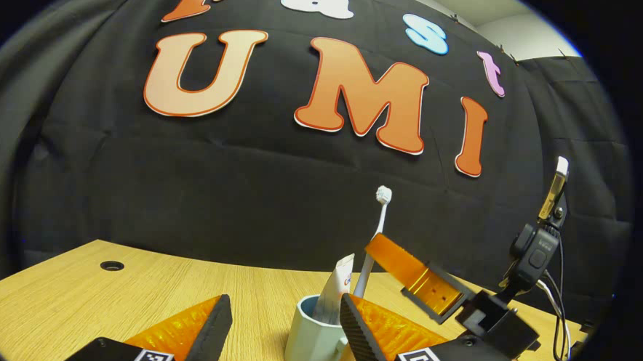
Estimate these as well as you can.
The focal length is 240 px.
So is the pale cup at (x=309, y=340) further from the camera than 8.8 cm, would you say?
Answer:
yes
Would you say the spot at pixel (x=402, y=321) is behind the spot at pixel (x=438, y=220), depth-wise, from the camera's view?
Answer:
no
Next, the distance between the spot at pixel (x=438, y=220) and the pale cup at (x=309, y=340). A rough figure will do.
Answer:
approximately 63 cm
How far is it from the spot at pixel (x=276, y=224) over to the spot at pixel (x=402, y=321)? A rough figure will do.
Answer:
approximately 49 cm
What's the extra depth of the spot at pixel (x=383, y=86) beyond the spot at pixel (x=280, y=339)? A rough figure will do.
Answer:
approximately 35 cm
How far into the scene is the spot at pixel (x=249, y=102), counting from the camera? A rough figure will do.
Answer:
approximately 54 cm
